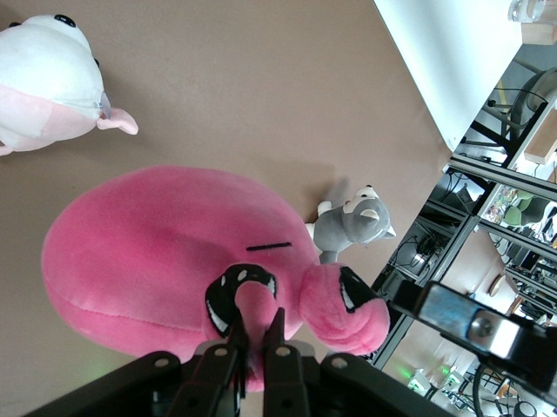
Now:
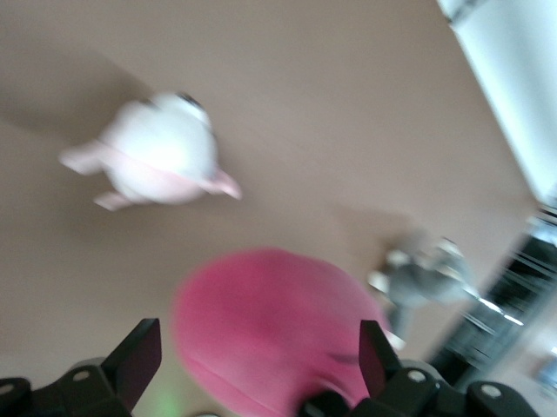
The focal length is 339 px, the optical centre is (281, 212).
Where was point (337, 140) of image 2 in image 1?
[252, 84]
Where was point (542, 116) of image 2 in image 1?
[447, 67]
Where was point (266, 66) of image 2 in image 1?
out of view
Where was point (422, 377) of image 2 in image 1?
on the gripper
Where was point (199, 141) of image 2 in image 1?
[80, 64]
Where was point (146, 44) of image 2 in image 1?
out of view
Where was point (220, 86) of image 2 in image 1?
[113, 17]
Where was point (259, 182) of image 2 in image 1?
[172, 129]
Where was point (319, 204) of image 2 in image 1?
[240, 153]
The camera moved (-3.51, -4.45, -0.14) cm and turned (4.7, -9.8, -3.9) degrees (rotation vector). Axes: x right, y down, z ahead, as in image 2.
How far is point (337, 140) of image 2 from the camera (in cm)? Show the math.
Same point in image 1: (252, 84)
Lens distortion: small
Corrected for the turn = (252, 84) rotated by (-4.7, 9.8, 3.9) degrees = (318, 115)
Disparity in y = 115 − 140 = -25 px
Pixels from centre = 115 − 212 = -97 px
Depth = (focal length × move down − pixels from centre × move ahead) ÷ disparity = (339 × (-4.45) − (-97) × (-0.14)) ÷ (-25) = (-1508.55 − 13.58) ÷ (-25) = -1522.13 ÷ (-25) = 60.9 cm
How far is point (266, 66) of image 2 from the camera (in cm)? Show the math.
Same point in image 1: out of view, so can't triangulate
Depth ≈ 49.2 cm
